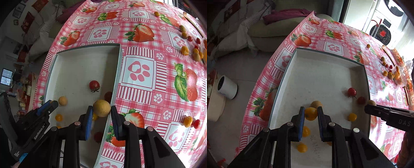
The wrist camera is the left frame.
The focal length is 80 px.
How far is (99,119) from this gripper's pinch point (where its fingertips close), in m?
0.039

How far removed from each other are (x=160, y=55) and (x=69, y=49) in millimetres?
236

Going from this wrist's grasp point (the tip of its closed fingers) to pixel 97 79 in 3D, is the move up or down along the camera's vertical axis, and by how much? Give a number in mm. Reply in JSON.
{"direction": "up", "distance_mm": 57}

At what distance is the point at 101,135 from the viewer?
5.62 inches

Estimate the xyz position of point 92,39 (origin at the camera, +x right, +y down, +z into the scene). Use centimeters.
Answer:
(-2.9, -15.6, 21.7)

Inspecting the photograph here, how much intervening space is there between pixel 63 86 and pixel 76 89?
2.21 inches

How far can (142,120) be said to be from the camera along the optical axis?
128 millimetres

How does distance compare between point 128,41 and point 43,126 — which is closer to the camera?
point 43,126

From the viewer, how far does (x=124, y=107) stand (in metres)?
0.146

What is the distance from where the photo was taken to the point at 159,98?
0.398ft

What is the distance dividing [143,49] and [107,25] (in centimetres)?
15.7

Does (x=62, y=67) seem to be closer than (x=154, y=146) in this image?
No

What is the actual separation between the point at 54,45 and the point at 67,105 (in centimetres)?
22.0

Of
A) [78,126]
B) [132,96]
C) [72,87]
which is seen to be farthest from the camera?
[72,87]

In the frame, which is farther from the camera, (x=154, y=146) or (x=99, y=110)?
(x=99, y=110)

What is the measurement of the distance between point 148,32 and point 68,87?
0.272 meters

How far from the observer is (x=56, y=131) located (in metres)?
0.061

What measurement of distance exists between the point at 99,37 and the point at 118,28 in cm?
6.5

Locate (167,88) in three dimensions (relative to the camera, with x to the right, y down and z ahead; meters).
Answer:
(0.130, 0.000, 0.116)

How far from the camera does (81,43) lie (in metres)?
0.233

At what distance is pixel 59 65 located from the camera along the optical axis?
0.231 metres

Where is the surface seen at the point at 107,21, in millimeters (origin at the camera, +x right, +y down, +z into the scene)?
(24, -238, 211)

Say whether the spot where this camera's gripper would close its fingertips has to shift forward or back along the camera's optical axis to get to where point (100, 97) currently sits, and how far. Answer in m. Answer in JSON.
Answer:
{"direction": "forward", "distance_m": 0.037}

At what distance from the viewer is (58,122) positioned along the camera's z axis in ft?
0.666

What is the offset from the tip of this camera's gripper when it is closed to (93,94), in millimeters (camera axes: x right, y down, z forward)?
(-19, -24, 45)

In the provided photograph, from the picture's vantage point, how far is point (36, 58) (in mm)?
1596

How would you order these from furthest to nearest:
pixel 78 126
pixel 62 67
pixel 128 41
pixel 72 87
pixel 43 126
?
1. pixel 62 67
2. pixel 72 87
3. pixel 128 41
4. pixel 43 126
5. pixel 78 126
